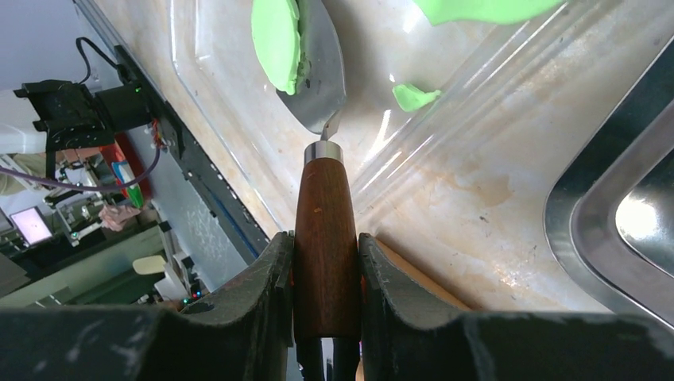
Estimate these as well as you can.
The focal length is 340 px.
Q: Estimate, in the real 3D scene, the distance from the spot at pixel (537, 53) to the spot at pixel (629, 284). In centimetres, please.
A: 9.2 cm
Q: So how far away from us is the spot at pixel (338, 314) in this picture? In centimetres, please.
A: 10.7 cm
Q: I need to know: is the spot at pixel (629, 284) nearer the camera than the spot at pixel (462, 292) is?
A: Yes
